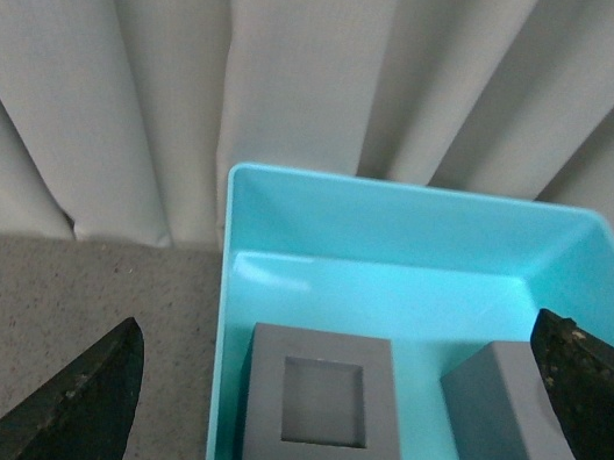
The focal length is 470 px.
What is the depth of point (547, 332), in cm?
9.5
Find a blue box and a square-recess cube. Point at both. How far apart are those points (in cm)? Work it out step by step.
Blue box: pixel (442, 273), depth ≈ 45.8 cm
Square-recess cube: pixel (320, 433), depth ≈ 26.8 cm
Difference across the image ≈ 15.7 cm
Depth difference = 45.8 − 26.8 = 19.0 cm
Straight-line distance = √(difference across the image² + depth difference²) = √(15.7² + 19.0²) = 24.6 cm
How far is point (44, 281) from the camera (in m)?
0.372
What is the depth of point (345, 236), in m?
0.411
